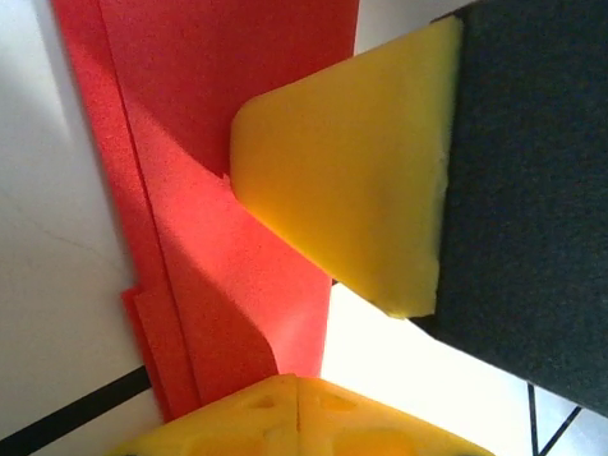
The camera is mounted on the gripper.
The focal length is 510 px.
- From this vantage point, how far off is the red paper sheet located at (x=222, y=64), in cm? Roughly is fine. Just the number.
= 8
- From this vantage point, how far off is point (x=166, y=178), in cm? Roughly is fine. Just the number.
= 8
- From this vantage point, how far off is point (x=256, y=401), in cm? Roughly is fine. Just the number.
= 8
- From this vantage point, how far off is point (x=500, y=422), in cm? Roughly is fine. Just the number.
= 16
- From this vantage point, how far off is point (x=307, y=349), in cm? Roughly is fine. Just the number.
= 10
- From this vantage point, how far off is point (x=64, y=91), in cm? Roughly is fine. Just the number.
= 7
